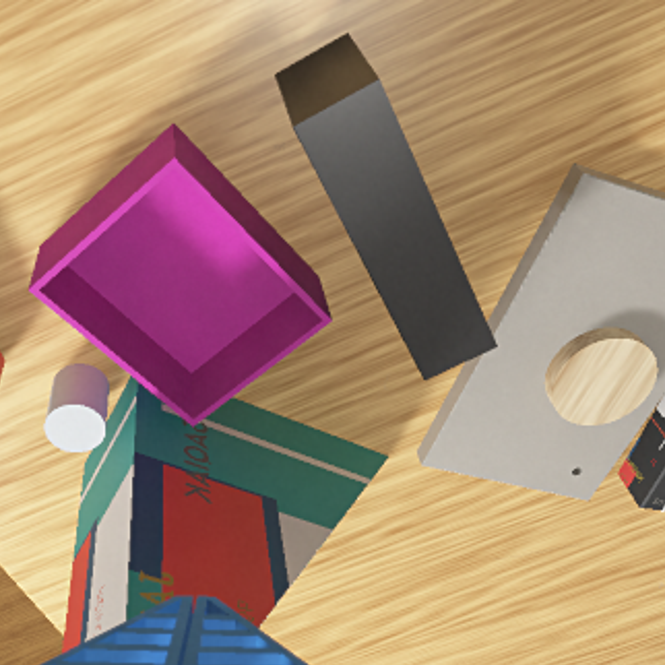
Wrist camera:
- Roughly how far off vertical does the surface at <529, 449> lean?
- 90 degrees
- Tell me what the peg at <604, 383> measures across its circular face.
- 39 mm
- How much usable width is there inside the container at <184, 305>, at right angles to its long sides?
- 57 mm
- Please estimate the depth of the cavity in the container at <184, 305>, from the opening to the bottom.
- 28 mm
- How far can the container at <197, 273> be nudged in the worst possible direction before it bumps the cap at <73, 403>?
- 22 mm
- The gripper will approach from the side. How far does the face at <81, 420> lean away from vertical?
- 89 degrees
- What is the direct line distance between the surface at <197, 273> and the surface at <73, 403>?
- 61 mm
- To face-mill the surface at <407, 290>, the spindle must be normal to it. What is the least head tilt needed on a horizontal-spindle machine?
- 90 degrees
